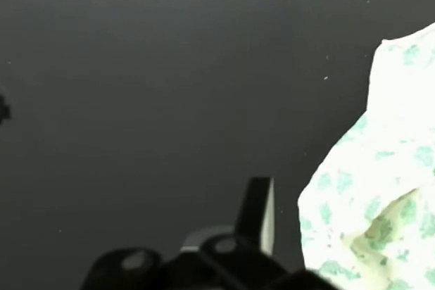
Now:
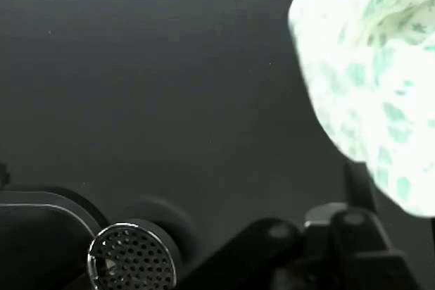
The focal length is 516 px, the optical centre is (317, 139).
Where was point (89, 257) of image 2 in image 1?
out of view
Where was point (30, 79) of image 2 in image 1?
[34, 275]
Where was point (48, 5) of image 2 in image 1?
[66, 204]
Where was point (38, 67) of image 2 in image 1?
[44, 266]
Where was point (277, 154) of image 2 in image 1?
out of view
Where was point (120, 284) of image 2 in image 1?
out of view
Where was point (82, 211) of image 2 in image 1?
out of view
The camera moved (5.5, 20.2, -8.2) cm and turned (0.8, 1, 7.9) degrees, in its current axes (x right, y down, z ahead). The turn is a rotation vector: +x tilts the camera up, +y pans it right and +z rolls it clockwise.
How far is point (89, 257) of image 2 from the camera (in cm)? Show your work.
Match in image 1: out of view, so can't triangulate
Estimated depth: about 47.6 cm
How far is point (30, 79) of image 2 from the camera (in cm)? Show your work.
Match in image 1: (34, 275)
Lens distortion: small
With the camera's turn undone = (34, 275) rotated by (-0.8, -1, -7.9) degrees = (43, 323)
Shift in y = 323 - 79 = 244 px
Pixels from centre = 323 - 139 = 184 px
Depth = (focal length * move down - pixels from centre * move ahead) / shift = (516 * 20.2 - 184 * (-8.2)) / 244 = (10423.2 - (-1508.8)) / 244 = 11932 / 244 = 48.9 cm
